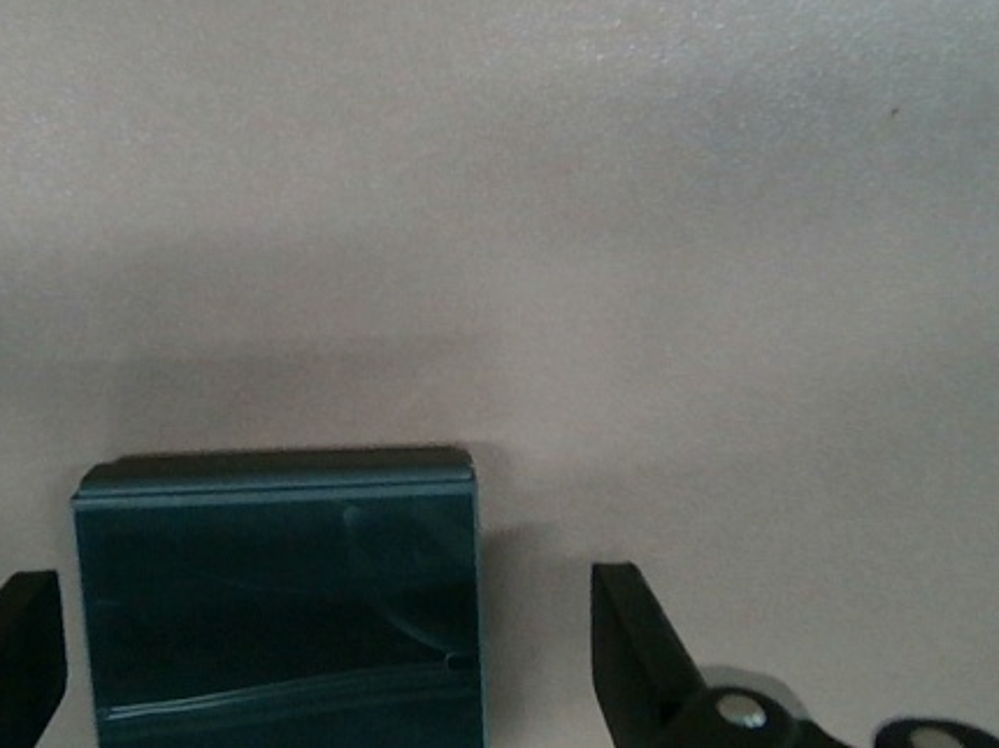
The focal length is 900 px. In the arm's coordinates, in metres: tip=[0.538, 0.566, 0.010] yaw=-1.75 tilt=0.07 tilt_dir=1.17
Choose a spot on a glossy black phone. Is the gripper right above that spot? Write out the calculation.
Glossy black phone: pixel (277, 626)
Where the gripper would land: (327, 584)
Gap right in the picture ≈ -0.007 m
Gap up in the picture ≈ -0.001 m
Picture right, in the arm's axes = (cos(yaw), sin(yaw)) = (cos(-1.75), sin(-1.75)) = (-0.178, -0.984)
Picture up, in the arm's axes = (-sin(yaw), cos(yaw)) = (0.984, -0.178)
Move = gap right × picture right + gap up × picture up = -0.007 × (-0.178, -0.984) + (-0.001) × (0.984, -0.178) = (0.000, 0.007) m
Goal = tip + move = (0.538, 0.566) + (0.000, 0.007) = (0.538, 0.573) m
Distance to move = √(0.000² + 0.007²) = 0.007 m
Lined up (within 0.02 m)? 0.007 < 0.02, so yes
